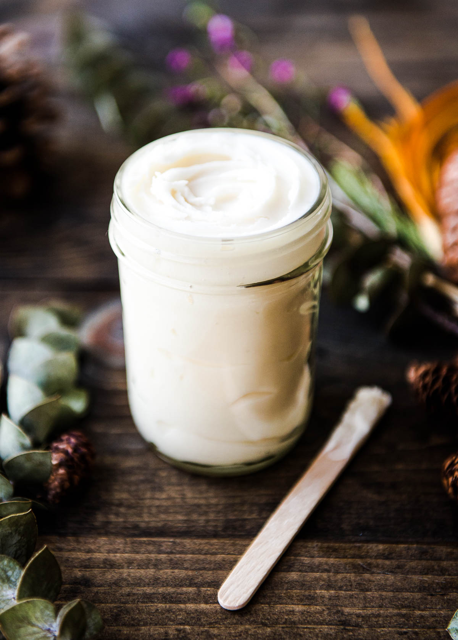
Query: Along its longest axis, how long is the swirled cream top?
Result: approx. 64 mm
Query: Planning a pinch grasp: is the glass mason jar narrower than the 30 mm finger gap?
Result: nope
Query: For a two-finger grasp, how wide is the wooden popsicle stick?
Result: approx. 10 mm
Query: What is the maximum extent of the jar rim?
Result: approx. 66 mm
